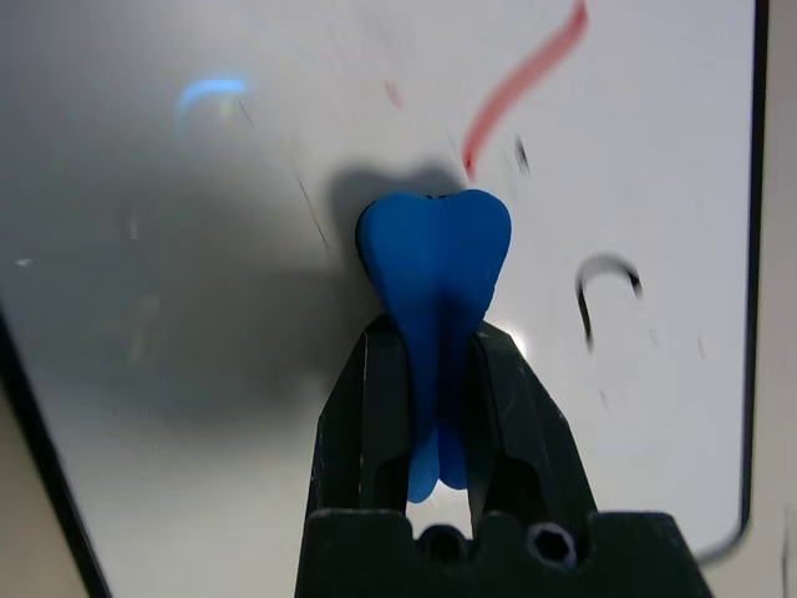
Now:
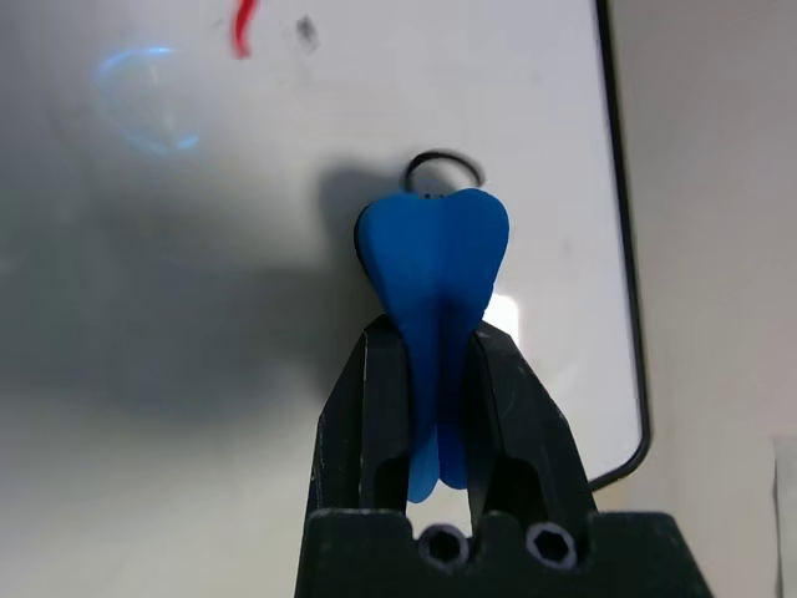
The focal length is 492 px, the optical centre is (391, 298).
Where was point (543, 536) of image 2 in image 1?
on the gripper
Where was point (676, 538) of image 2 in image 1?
on the gripper
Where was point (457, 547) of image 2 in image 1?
on the gripper
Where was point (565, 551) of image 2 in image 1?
on the gripper
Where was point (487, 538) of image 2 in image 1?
on the gripper
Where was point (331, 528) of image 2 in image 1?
on the gripper
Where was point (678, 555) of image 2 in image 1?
on the gripper
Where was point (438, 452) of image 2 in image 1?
on the gripper
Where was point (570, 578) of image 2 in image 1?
on the gripper
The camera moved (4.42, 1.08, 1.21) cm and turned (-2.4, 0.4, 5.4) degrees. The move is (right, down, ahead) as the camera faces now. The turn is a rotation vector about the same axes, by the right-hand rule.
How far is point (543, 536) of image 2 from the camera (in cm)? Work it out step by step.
In image 1: it moves with the camera, so can't triangulate
Estimated depth ~ 6.3 cm
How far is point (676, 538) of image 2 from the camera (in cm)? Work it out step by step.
In image 1: it moves with the camera, so can't triangulate
Estimated depth ~ 6.4 cm
